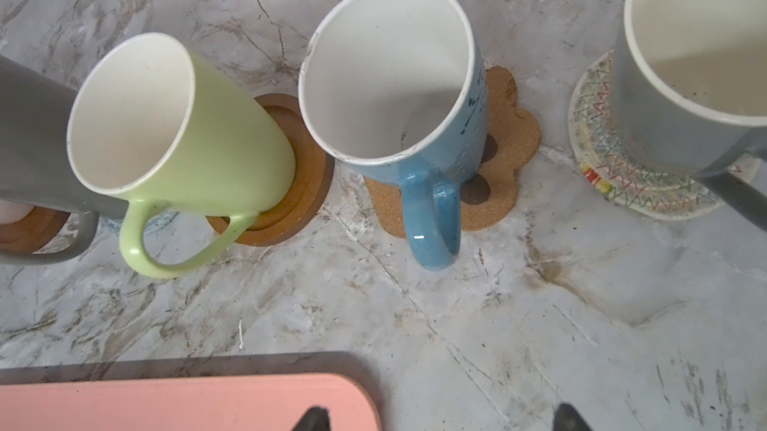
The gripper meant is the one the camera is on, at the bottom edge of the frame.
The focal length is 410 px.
**lateral/vertical alignment correction for the light grey cup at (x=756, y=7)
Report lengths in millimeters. Tell me briefly.**
Just 140 millimetres to the right and 75 millimetres up.

**Along the line the hand is pointing, how far ahead of the fingertips does the light grey cup at (x=756, y=7) lie, in millimeters? Tell me briefly.**
Estimated 131 millimetres.

**Looking at the image, how far left or right of the fingertips is the wooden coaster at (x=512, y=139), in millimeters? Tell me briefly.**
About 49 millimetres to the right, I think.

**Along the tool's pointing axis, how far past the tip is the wooden coaster at (x=512, y=139), in millimeters? Tell me briefly.**
The wooden coaster at (x=512, y=139) is 187 millimetres ahead.

